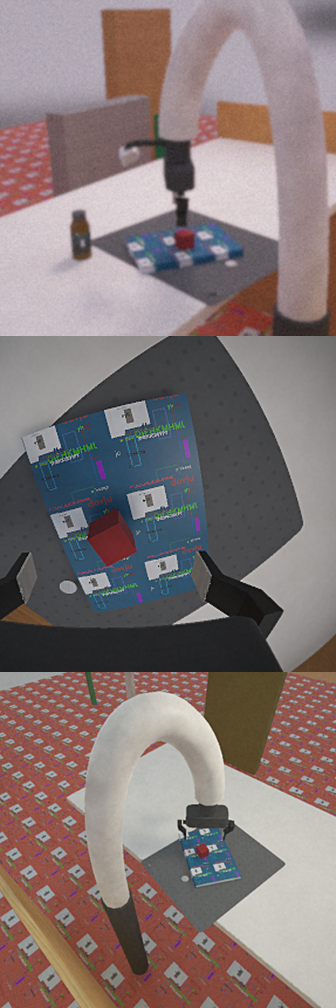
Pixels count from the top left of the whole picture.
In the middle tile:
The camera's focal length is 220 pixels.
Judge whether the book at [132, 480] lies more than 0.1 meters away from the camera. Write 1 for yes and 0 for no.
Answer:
1
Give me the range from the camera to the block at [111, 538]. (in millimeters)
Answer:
178 millimeters
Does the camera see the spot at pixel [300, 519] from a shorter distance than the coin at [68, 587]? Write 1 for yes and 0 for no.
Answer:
0
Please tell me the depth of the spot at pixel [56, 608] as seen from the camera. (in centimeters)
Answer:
25.0 centimeters
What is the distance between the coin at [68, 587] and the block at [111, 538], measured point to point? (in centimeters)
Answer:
12.0 centimeters
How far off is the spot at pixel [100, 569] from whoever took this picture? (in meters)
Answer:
0.223 meters
